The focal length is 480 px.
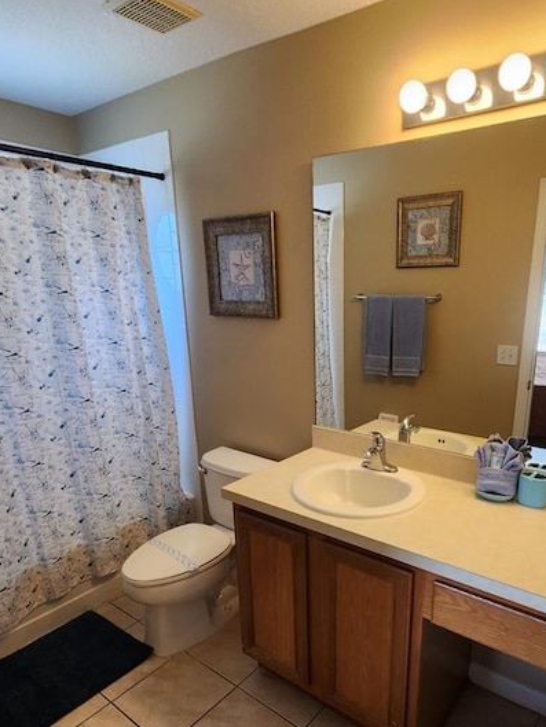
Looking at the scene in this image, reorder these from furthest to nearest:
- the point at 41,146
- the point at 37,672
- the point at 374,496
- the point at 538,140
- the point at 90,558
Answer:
the point at 41,146, the point at 90,558, the point at 37,672, the point at 374,496, the point at 538,140

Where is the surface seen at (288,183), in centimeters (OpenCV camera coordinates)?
(8, -69, 201)

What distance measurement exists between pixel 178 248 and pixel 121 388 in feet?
2.46

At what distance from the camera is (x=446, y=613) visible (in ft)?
3.67

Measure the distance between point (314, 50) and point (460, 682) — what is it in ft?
7.70

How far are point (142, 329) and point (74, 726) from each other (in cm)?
169

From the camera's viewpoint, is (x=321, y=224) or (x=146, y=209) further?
(x=146, y=209)

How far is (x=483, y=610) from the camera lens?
1.05 meters

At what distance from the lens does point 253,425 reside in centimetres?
232

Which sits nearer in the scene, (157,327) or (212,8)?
(212,8)

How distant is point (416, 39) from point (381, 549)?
1.55 m

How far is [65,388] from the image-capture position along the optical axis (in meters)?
2.23

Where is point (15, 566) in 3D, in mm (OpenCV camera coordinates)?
(-1077, 883, 2075)

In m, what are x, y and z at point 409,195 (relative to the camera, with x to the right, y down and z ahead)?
(0.47, -0.55, 1.64)

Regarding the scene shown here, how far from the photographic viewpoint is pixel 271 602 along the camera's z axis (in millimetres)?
1578

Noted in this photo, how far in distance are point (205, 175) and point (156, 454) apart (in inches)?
53.8

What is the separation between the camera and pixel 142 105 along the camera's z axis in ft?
8.42

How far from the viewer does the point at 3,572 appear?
2.04 m

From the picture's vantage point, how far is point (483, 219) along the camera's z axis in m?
1.48

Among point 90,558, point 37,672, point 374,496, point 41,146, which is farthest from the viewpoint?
point 41,146

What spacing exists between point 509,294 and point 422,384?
1.36 ft

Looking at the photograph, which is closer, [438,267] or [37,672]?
[438,267]

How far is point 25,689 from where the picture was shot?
185 cm
